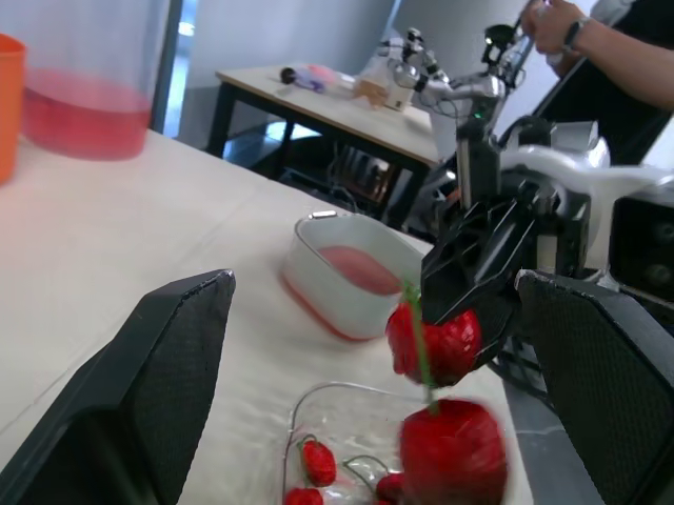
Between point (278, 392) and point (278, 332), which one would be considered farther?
point (278, 332)

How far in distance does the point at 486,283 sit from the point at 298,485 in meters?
0.229

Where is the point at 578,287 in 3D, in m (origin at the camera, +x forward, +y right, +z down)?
(0.080, 0.046, 0.007)

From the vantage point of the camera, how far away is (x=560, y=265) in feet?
0.536

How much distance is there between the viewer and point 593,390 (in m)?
0.072

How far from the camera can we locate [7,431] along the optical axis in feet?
0.830

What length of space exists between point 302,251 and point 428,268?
30.6cm

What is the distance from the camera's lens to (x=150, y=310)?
2.77 inches

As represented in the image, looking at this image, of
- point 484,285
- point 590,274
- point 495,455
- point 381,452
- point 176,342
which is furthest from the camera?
point 381,452

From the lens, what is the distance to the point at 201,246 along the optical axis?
1.618ft

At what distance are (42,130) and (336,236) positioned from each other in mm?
413

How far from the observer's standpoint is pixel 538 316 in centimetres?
9.3

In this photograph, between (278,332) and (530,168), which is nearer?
(530,168)

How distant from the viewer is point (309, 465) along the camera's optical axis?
288 mm

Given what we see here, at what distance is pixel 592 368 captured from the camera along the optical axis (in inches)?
2.85

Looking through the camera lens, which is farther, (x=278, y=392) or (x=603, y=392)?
(x=278, y=392)

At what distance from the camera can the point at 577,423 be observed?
0.252 ft

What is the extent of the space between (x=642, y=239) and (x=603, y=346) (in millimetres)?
120

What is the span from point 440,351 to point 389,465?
257 mm

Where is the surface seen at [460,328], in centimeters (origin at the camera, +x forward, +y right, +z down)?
(11.8, 3.4, 2.2)

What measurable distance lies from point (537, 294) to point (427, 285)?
3.9 centimetres

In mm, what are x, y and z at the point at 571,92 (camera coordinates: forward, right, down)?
(912, 508, -353)

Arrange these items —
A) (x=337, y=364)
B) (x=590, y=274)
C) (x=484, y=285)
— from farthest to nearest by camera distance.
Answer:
(x=337, y=364)
(x=590, y=274)
(x=484, y=285)
